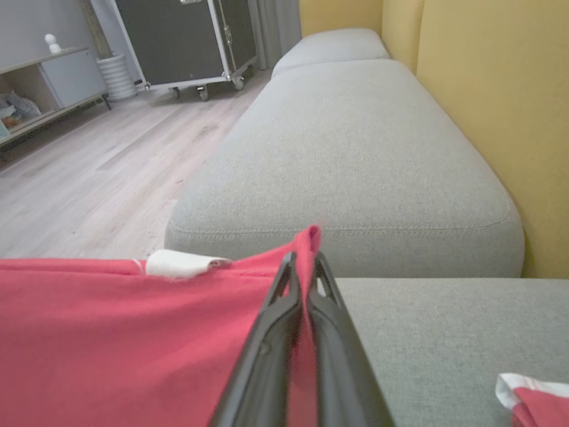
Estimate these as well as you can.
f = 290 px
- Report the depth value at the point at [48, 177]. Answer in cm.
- ~161.9 centimetres
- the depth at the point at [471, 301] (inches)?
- ~9.8 inches
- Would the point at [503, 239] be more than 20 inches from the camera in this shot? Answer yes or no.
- No
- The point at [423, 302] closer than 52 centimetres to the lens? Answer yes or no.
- Yes
